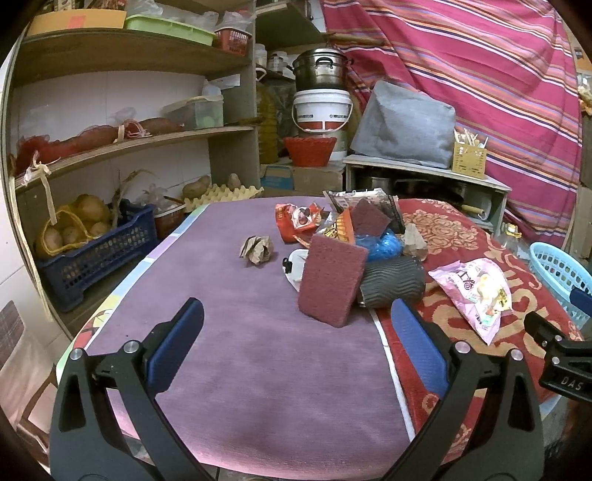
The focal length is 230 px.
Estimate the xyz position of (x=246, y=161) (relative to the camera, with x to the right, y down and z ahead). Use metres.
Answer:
(-0.208, -0.308, 0.905)

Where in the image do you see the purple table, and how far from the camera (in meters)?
(236,351), 0.193 meters

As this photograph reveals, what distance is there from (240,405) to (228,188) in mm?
878

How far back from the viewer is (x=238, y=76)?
0.748m

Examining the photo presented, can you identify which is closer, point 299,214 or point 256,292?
point 256,292

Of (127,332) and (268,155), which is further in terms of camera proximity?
(268,155)

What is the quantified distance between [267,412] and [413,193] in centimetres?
116.8

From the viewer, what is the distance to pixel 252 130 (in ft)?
2.744

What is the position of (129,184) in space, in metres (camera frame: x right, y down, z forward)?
(-0.558, -0.172, 0.601)

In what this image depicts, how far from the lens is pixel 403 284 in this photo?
20.9cm

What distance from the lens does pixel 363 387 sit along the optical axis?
0.153 metres

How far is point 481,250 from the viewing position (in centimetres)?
32.4

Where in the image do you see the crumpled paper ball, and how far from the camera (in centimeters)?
(256, 249), 32.5 centimeters

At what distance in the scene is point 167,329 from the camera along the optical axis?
0.076 meters

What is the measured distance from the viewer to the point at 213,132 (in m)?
0.632

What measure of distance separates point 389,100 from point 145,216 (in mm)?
1010

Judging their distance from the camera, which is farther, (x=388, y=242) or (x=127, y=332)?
(x=388, y=242)

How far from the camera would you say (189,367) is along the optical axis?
0.171m

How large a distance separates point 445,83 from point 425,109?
0.362m
